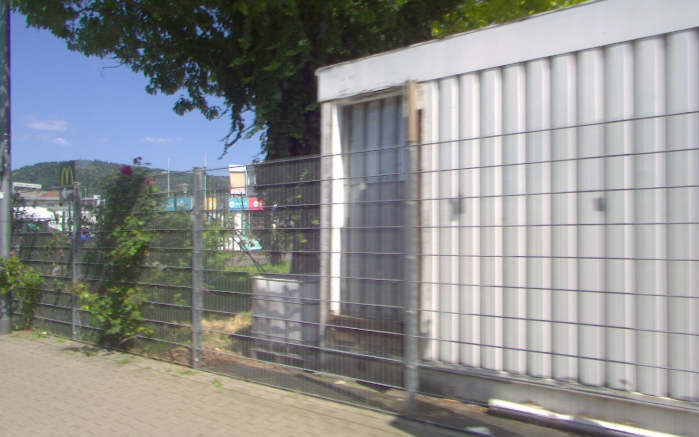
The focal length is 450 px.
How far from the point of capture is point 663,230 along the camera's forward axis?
2978 mm

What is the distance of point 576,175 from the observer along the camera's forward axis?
3351 millimetres

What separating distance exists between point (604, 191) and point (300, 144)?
5.11 meters

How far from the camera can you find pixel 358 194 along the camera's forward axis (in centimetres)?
447

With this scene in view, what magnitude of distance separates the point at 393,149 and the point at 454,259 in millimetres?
1205

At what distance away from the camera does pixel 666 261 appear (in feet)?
9.67

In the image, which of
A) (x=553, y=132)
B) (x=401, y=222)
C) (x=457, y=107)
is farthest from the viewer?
(x=401, y=222)

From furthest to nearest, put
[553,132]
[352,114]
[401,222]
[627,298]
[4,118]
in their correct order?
[4,118], [352,114], [401,222], [553,132], [627,298]

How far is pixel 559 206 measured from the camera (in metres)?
3.36

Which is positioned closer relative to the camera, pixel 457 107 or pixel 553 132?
pixel 553 132

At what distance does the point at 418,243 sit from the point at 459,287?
51cm

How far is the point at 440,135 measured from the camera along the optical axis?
3977mm

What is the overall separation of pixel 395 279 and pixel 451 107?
1.52 m

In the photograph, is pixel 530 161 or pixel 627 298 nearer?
pixel 627 298

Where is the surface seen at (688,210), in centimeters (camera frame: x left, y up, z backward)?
(-220, 5, -288)

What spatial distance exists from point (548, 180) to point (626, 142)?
1.80 feet

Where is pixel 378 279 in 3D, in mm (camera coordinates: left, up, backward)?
(-272, -537, -4130)

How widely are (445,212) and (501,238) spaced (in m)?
0.52

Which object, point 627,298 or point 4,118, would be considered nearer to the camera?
point 627,298

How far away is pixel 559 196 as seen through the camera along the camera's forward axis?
3.35 m

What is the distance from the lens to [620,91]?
125 inches

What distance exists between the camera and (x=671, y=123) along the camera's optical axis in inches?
119

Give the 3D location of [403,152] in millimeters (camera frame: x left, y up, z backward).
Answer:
(-508, 583, -4202)
